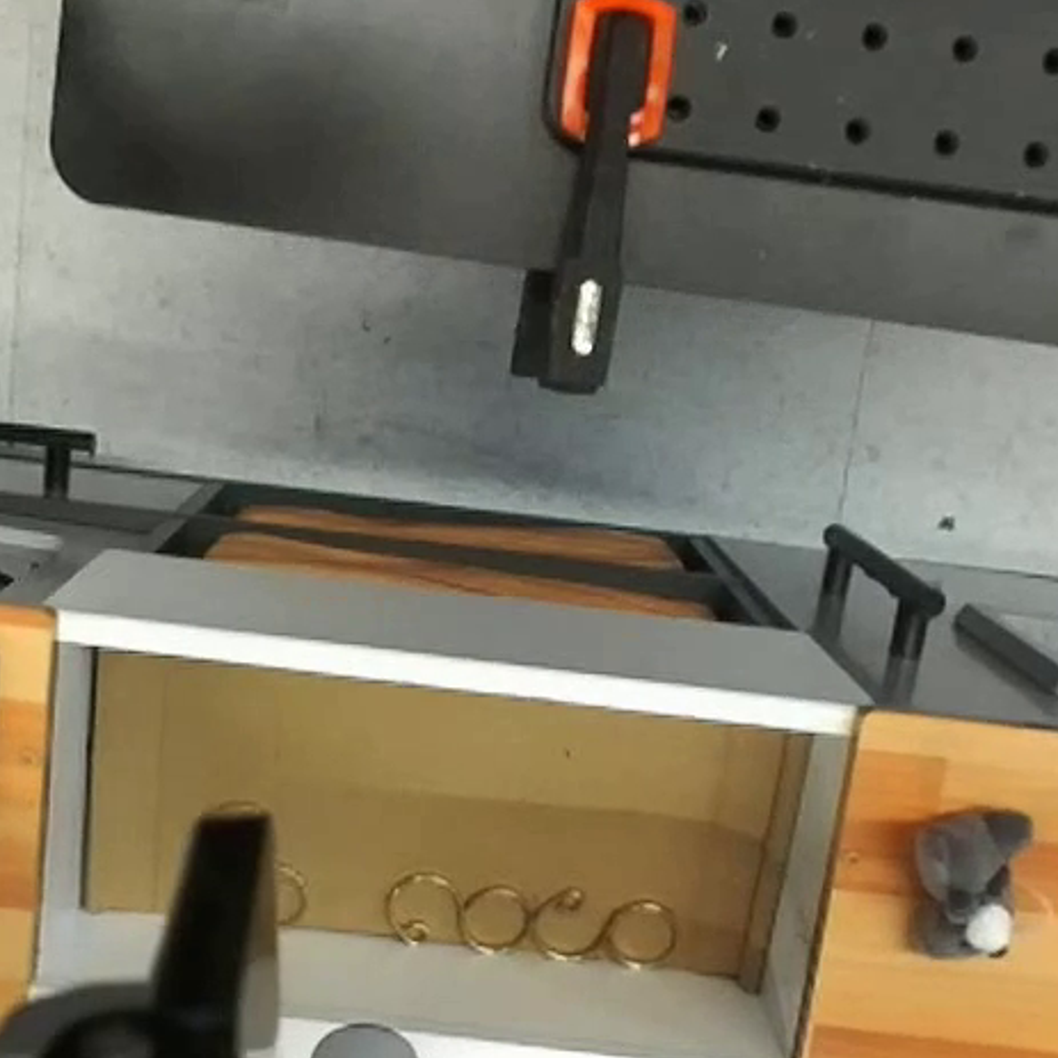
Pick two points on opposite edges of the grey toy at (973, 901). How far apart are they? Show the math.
Real size ≈ 6.0 cm
Edge pixels: (973, 810), (973, 954)
Size in pixels = 954 - 810 = 144 px
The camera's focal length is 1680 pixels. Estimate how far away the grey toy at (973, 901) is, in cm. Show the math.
Depth = focal length · real size / size in pixels = 1680 · 6.0 / 144 = 70.0 cm
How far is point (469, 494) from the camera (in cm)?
125.6
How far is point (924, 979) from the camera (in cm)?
69.4
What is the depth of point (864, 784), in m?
0.678
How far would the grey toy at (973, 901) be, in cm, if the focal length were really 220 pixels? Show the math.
Depth = focal length · real size / size in pixels = 220 · 6.0 / 144 = 9.2 cm
